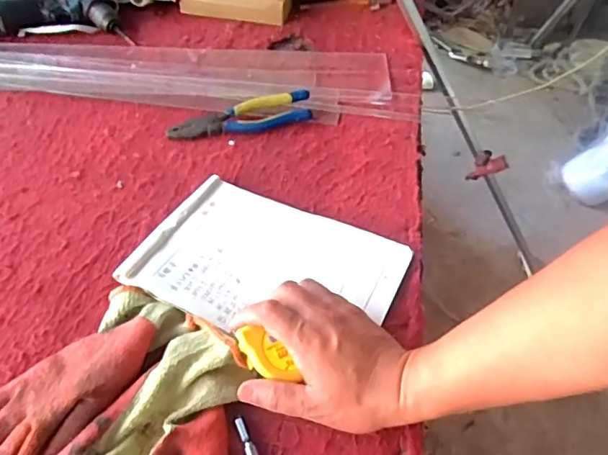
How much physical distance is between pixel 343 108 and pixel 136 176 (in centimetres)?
30.0

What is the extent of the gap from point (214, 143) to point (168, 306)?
0.895ft

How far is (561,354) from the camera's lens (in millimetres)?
370

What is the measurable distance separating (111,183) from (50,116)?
185 millimetres

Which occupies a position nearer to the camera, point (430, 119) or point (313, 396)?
point (313, 396)

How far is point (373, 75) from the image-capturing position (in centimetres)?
82.0

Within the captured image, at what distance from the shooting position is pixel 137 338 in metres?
0.501

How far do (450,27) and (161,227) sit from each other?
8.075 ft

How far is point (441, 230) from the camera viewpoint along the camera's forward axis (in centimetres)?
178.6

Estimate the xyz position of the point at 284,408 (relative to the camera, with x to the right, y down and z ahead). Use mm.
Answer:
(-16, 152, 460)

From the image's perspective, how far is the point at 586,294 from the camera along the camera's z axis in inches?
13.87

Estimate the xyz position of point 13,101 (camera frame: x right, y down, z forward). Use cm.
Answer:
(-43.1, -18.7, 81.2)

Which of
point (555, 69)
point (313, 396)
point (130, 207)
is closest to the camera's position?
point (313, 396)

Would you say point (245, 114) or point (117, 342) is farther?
point (245, 114)

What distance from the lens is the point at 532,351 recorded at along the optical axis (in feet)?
1.248

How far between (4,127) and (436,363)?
671 mm

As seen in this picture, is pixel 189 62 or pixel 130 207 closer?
pixel 130 207

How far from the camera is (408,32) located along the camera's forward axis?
0.904 m

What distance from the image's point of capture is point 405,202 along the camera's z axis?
64.8cm

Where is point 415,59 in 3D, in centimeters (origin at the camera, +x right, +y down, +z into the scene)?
(17.7, -26.8, 87.1)

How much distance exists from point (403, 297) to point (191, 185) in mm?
297

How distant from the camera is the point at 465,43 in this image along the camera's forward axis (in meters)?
2.614

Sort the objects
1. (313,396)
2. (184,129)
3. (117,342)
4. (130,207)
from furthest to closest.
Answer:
(184,129), (130,207), (117,342), (313,396)
